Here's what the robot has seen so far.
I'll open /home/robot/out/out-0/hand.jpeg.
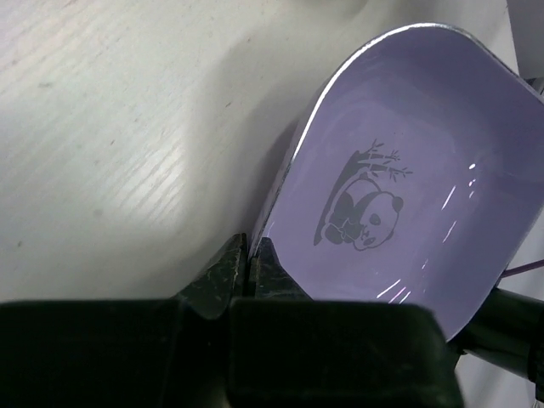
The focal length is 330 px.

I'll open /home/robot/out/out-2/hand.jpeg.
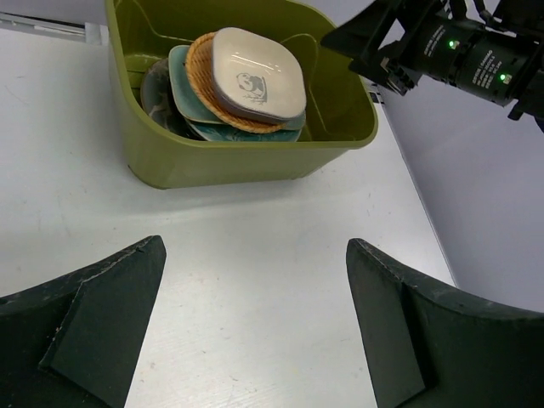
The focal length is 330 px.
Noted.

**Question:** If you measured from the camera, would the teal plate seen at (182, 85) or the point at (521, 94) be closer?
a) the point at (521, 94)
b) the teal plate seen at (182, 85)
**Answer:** a

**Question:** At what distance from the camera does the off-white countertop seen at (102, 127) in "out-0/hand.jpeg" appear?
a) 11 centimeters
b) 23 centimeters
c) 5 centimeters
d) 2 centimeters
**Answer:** a

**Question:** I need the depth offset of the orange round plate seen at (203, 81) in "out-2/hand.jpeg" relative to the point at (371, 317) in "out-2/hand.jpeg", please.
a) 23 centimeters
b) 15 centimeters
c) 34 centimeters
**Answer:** c

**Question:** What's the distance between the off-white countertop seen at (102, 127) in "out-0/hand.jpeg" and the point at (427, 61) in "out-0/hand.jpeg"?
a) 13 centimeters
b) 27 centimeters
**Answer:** a

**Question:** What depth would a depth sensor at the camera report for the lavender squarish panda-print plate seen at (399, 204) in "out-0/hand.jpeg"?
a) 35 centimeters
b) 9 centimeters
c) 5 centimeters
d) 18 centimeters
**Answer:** d

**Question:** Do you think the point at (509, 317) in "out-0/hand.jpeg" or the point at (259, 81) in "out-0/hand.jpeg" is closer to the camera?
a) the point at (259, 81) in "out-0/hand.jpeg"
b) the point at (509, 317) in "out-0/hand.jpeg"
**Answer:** a

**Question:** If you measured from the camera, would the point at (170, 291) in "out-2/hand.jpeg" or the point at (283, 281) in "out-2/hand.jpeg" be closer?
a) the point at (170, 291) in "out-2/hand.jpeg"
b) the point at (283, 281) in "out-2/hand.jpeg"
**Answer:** a

